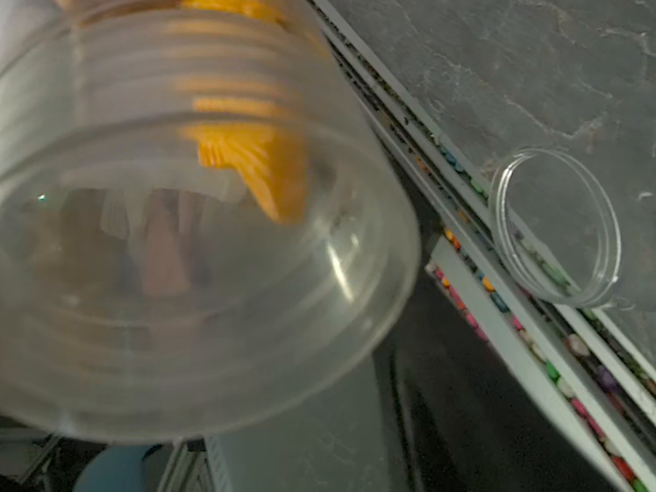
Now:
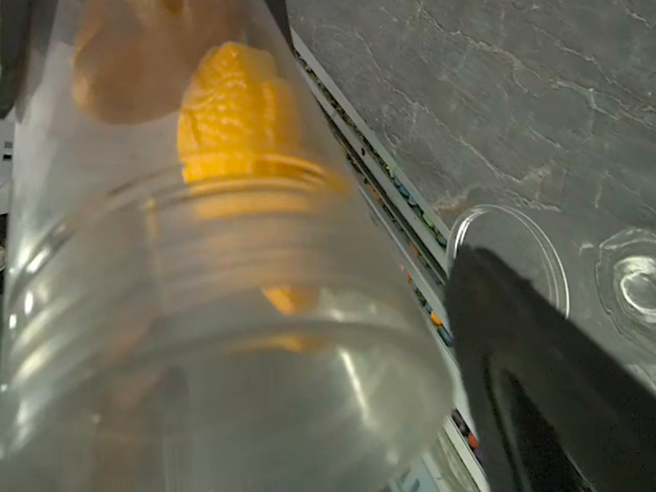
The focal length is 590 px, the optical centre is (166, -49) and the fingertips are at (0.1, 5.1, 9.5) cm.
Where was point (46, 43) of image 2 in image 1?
out of view
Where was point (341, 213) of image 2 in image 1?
[302, 53]
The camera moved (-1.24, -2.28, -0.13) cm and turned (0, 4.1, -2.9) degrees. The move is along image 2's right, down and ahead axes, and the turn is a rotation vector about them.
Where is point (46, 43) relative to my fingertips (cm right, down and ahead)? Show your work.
Same point in image 1: out of view, so can't triangulate
Depth by eye ≈ 12.5 cm
Right of the camera ≈ -2.6 cm
Down from the camera ≈ 1.8 cm
Offset = (right, down, depth) − fingertips = (-2.6, 1.8, 12.5) − (0.1, 5.1, 9.5) = (-2.7, -3.3, 3.0) cm
Would closing now pinch that exact spot? no
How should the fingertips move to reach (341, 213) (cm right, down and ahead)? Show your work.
Same point in image 1: (302, 53)
Lens distortion: small
With the camera's turn undone = (302, 53) rotated by (0, -4.1, 2.9) degrees = (253, 57)
Shift in y = 57 − 213 = -156 px
Pixels from centre = 57 − (-49) = 106 px
Depth = (focal length × move down − pixels from centre × move ahead) / shift = (590 × (-2.28) − 106 × (-0.13)) / (-156) = (-1345.2 − (-13.78)) / (-156) = -1331.42 / (-156) = 8.5 cm
Right of the camera ≈ 2.5 cm
Down from the camera ≈ 3.6 cm
Offset = (right, down, depth) − fingertips = (2.5, 3.6, 8.5) − (0.1, 5.1, 9.5) = (2.4, -1.5, -1.0) cm
Would closing now pinch that exact spot? maybe
